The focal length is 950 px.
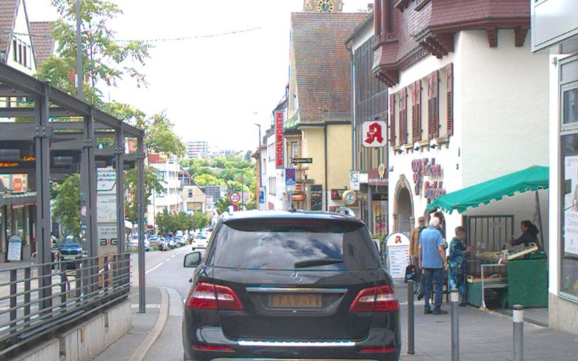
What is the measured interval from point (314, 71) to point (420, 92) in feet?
111

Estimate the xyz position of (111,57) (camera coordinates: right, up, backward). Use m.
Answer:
(-4.39, 2.90, -23.34)

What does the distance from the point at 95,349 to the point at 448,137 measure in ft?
41.0

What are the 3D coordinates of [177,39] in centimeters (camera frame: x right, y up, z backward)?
(-381, 460, -3250)

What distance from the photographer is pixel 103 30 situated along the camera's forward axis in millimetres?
23943

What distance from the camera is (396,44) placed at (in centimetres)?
2765

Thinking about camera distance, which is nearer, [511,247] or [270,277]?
[270,277]

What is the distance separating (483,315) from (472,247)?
219 cm

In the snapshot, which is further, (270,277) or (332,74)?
(332,74)

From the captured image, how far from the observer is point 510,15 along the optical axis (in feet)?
65.8

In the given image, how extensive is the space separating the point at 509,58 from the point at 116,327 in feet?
37.1

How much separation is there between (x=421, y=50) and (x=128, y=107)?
7.52m

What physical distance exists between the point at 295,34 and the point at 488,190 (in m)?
42.8

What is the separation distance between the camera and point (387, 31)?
27862 mm

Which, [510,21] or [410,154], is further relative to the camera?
[410,154]

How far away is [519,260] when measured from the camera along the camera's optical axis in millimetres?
17997

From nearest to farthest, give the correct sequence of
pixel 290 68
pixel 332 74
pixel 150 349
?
pixel 150 349 → pixel 332 74 → pixel 290 68

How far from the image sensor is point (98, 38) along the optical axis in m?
24.3

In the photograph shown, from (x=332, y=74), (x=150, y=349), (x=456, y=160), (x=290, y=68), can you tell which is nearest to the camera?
(x=150, y=349)

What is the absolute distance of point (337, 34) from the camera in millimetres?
60117

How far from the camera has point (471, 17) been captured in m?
20.4

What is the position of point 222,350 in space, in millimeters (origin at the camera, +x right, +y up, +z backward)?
(-527, -1286, -7436)

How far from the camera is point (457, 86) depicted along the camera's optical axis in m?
21.2
